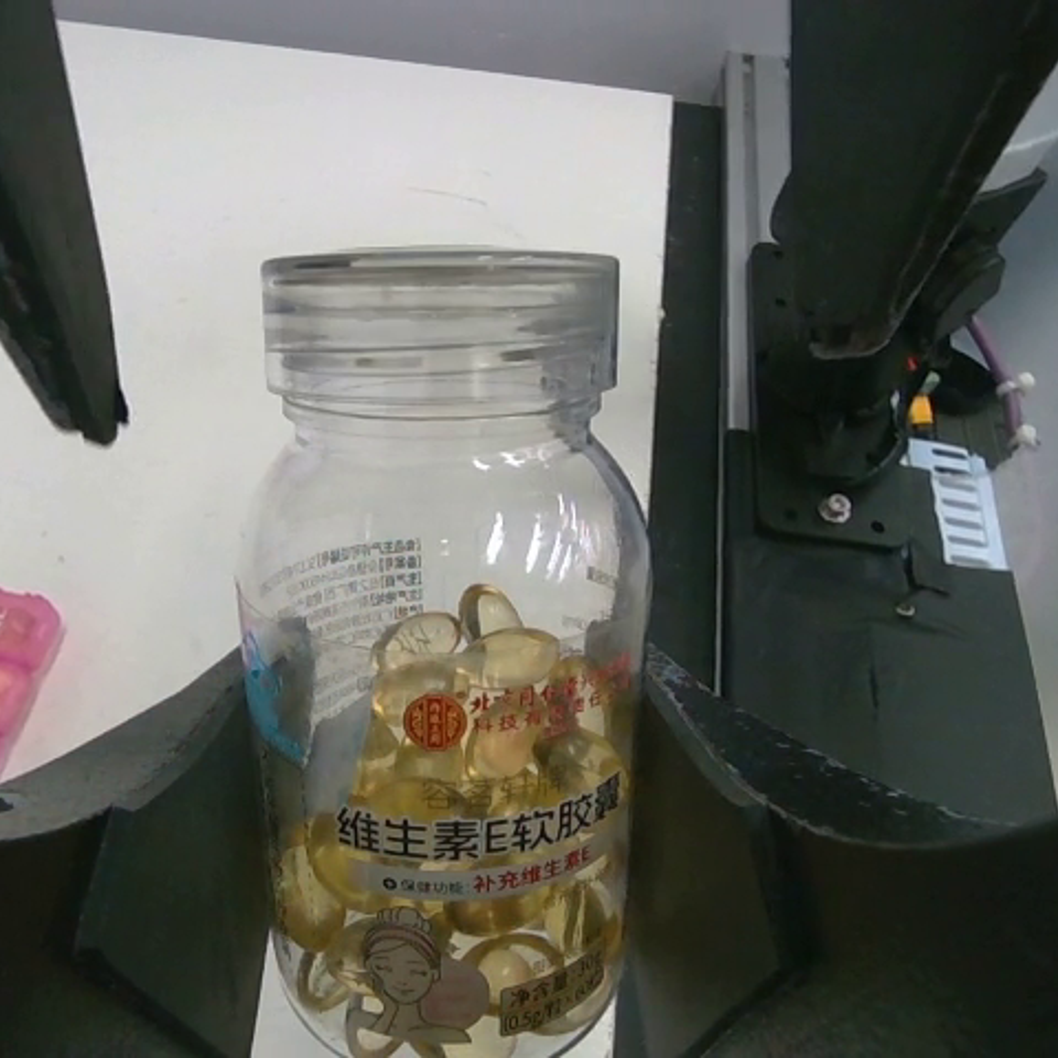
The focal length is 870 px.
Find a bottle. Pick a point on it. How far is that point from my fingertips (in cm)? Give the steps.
Where the fingertips would meet: at (449, 642), depth ≈ 14.9 cm
Bottle: at (446, 560), depth ≈ 9.3 cm
Ahead = object depth − fingertip depth = 9.3 − 14.9 = -5.6 cm
Right of the fingertips ≈ 0.0 cm
Down from the fingertips ≈ -1.5 cm
Distance = √(ahead² + right² + down²) = √((-5.6)² + 0.0² + (-1.5)²) = 5.8 cm
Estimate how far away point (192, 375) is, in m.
0.44
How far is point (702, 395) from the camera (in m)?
0.46
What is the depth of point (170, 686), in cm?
35.4
